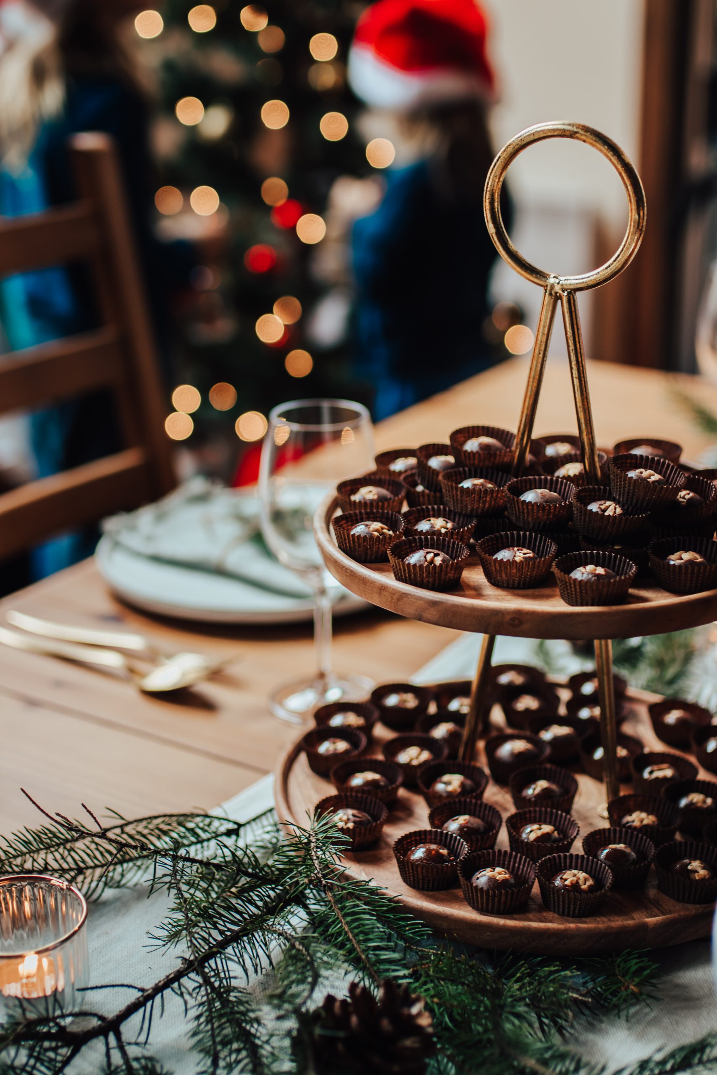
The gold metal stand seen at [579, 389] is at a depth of 84.5 cm.
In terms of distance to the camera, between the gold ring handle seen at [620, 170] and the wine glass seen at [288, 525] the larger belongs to the wine glass.
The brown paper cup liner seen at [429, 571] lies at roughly 81.4 cm from the camera.
